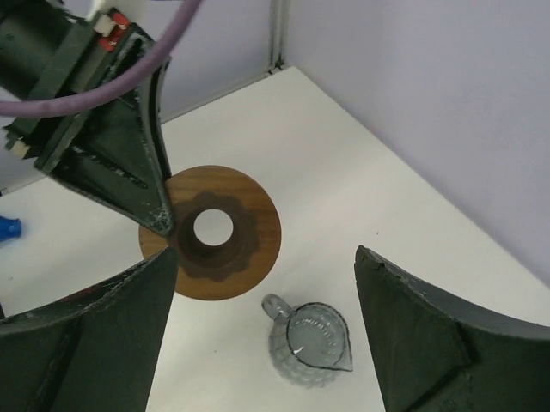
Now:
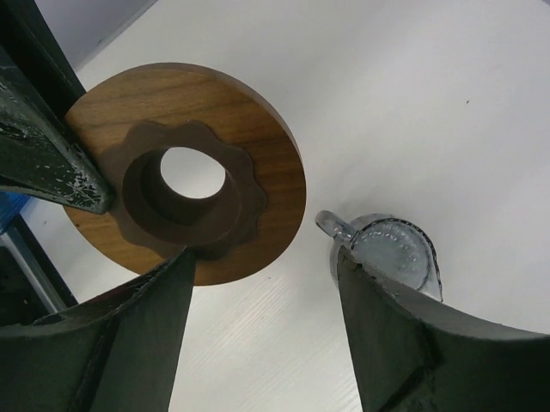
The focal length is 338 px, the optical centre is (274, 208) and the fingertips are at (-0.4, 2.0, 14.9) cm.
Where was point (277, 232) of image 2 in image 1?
[258, 268]
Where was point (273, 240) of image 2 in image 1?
[254, 273]
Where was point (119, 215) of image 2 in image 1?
[172, 241]
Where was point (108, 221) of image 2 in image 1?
[162, 244]
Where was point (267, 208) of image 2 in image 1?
[257, 251]
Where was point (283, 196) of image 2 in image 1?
[268, 244]
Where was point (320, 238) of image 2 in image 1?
[262, 322]
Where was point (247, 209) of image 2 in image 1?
[246, 249]
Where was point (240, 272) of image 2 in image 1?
[228, 293]
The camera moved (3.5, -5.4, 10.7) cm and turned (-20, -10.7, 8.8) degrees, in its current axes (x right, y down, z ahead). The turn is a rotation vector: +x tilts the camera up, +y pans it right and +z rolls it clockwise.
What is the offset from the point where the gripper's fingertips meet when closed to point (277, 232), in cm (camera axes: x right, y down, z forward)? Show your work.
Match in image 1: (258, 268)
Lens distortion: small
Corrected for the turn = (258, 268) rotated by (20, 10.7, -8.8) degrees = (322, 146)
Disparity in y = 146 - 232 = -86 px
Pixels from centre = 146 - 208 = -62 px
Depth = (focal length × move down - pixels from centre × move ahead) / disparity = (338 × (-5.4) - (-62) × 10.7) / (-86) = (-1825.2 - (-663.4)) / (-86) = -1161.8 / (-86) = 13.5 cm
Right of the camera = (x - centre x) × depth / focal length = (277 - 274) × 13.5 / 338 = 0.1 cm
Down from the camera = (y - centre y) × depth / focal length = (232 - 208) × 13.5 / 338 = 1.0 cm
From the fingertips = (right, down, depth) - fingertips = (0.1, 1.0, 13.5) - (-0.4, 2.0, 14.9) = (0.5, -1.0, -1.4) cm
Between the fingers? maybe
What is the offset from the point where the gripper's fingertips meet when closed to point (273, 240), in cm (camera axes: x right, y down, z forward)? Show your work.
Match in image 1: (254, 273)
Lens distortion: small
Corrected for the turn = (254, 273) rotated by (20, 10.7, -8.8) degrees = (319, 151)
Disparity in y = 151 - 240 = -89 px
Pixels from centre = 151 - 208 = -57 px
Depth = (focal length × move down - pixels from centre × move ahead) / disparity = (338 × (-5.4) - (-57) × 10.7) / (-89) = (-1825.2 - (-609.9)) / (-89) = -1215.3 / (-89) = 13.7 cm
Right of the camera = (x - centre x) × depth / focal length = (273 - 274) × 13.7 / 338 = 0.0 cm
Down from the camera = (y - centre y) × depth / focal length = (240 - 208) × 13.7 / 338 = 1.3 cm
From the fingertips = (right, down, depth) - fingertips = (0.0, 1.3, 13.7) - (-0.4, 2.0, 14.9) = (0.4, -0.7, -1.2) cm
Between the fingers? maybe
